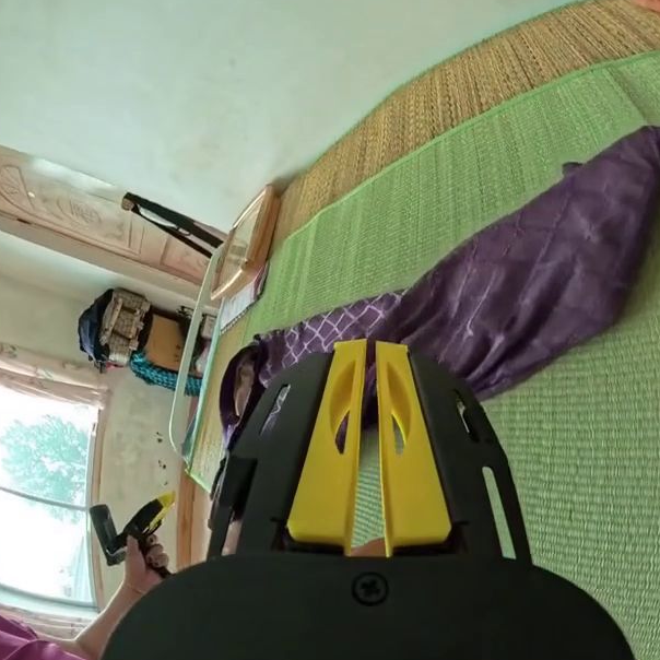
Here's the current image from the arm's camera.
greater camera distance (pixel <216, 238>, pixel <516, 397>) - pixel <216, 238>
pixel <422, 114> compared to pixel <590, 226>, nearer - pixel <590, 226>
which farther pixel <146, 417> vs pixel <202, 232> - pixel <146, 417>
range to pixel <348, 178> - 60.6 cm
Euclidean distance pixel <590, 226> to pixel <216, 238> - 130.9 cm
